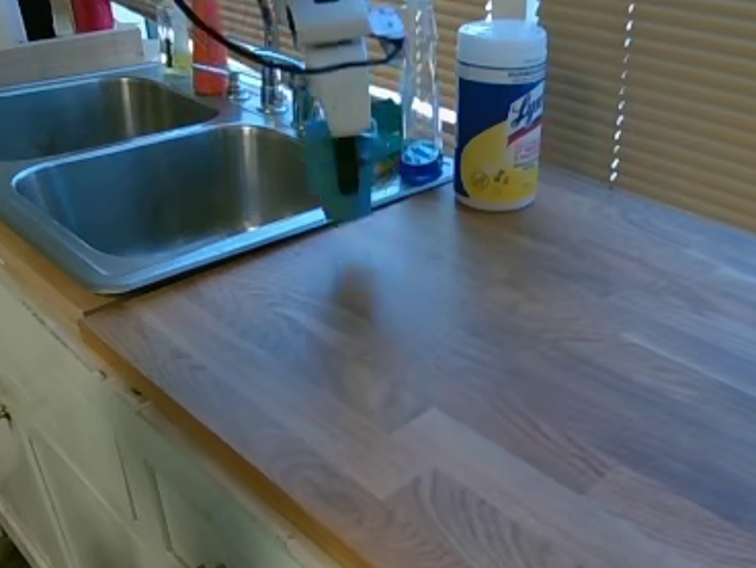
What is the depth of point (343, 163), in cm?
80.8
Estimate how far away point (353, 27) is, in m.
0.663
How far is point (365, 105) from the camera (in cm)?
69.0
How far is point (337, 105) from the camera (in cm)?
68.5
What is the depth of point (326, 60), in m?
0.670
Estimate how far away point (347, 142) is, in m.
0.792
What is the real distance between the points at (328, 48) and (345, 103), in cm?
4.6
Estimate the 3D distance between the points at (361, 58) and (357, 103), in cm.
3.7
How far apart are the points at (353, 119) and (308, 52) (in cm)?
6.6
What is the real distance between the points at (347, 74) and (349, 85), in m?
0.008
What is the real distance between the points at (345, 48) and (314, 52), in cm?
2.6
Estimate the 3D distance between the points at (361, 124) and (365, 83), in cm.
3.5
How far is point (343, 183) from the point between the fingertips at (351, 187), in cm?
1.6
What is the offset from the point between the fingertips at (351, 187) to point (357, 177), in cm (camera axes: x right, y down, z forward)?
0.8, -0.8, -1.6
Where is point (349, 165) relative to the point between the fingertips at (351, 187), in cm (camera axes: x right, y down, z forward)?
0.1, -1.8, -2.9
